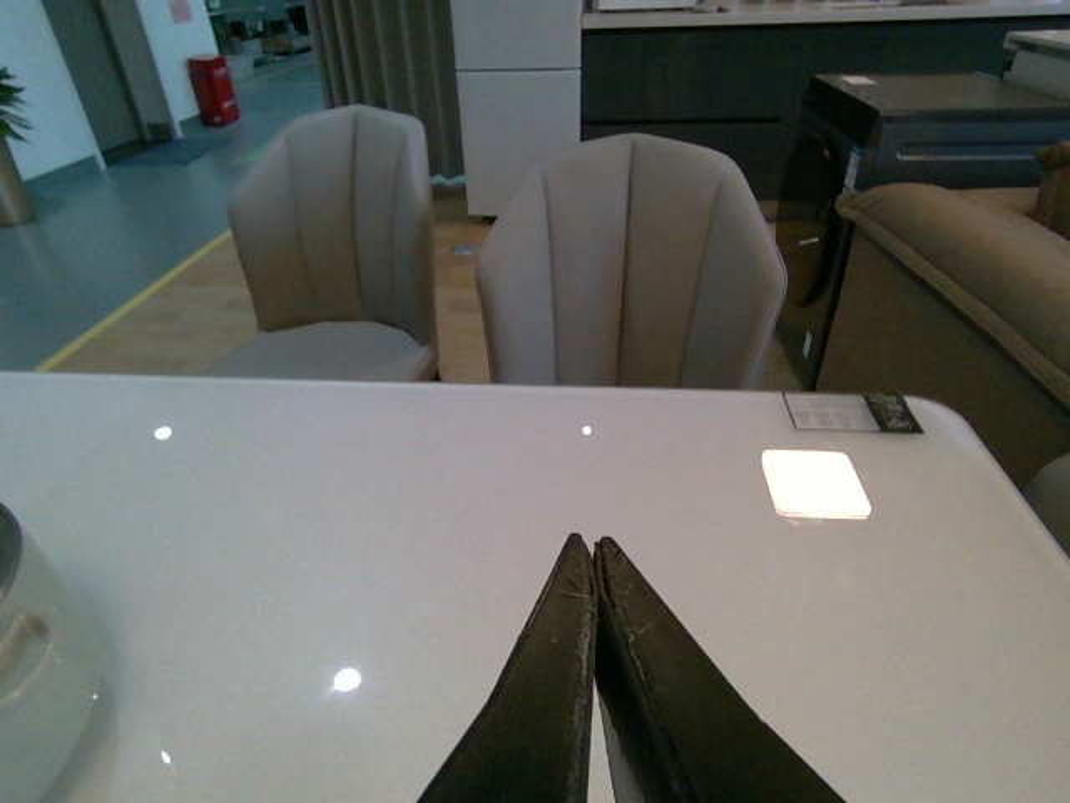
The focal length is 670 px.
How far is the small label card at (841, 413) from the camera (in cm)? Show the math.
Physical span: about 14.0 cm
Edges: (789, 413), (910, 413)
Apparent span = 910 - 789 = 121 px
Depth = focal length * physical span / apparent span = 670 * 14.0 / 121 = 77.5 cm
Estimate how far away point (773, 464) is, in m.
0.70
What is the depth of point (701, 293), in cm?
103.9
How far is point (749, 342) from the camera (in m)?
1.02
